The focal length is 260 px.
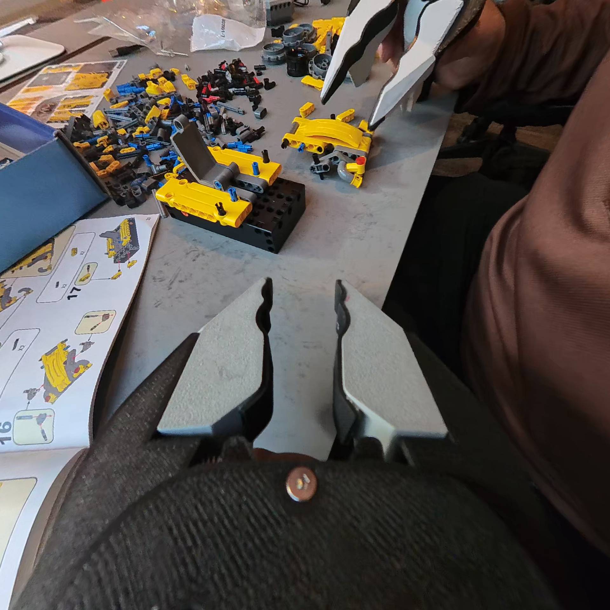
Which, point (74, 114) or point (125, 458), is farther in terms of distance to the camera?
point (74, 114)

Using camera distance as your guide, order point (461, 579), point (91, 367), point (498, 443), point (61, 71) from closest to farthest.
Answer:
point (461, 579)
point (498, 443)
point (91, 367)
point (61, 71)

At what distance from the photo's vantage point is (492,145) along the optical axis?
1.00 m

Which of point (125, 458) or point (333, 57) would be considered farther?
point (333, 57)

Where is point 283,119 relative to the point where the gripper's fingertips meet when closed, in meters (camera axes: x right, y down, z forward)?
(-0.025, -0.201, 0.146)

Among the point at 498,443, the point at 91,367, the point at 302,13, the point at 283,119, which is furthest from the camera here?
the point at 302,13

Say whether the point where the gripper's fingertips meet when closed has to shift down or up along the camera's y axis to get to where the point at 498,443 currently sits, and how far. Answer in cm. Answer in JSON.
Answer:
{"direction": "down", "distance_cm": 4.8}

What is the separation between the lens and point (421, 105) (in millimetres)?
301

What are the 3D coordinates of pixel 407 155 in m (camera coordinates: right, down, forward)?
(0.103, -0.150, 0.257)

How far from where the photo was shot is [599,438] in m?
0.15

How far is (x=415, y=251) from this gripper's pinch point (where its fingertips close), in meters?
0.28

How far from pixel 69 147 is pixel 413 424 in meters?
0.29

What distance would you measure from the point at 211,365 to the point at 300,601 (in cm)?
5.7

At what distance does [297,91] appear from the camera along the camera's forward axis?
0.33m

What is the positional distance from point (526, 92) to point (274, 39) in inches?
14.76

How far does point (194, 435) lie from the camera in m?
0.06

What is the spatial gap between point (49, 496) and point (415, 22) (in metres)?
0.42

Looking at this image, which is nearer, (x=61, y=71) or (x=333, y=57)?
(x=333, y=57)

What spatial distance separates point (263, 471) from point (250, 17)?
0.61 m

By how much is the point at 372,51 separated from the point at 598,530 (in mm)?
413

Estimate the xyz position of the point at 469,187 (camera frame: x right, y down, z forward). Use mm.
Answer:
(229, -163, 357)

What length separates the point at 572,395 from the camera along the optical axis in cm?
15.8

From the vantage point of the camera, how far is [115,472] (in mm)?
55

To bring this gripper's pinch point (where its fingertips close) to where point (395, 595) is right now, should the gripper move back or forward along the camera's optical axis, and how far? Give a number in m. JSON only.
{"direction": "back", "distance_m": 0.114}

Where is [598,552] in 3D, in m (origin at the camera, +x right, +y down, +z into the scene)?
(0.203, 0.172, 0.178)

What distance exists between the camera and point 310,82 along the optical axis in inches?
12.85

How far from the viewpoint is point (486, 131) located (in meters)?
1.07
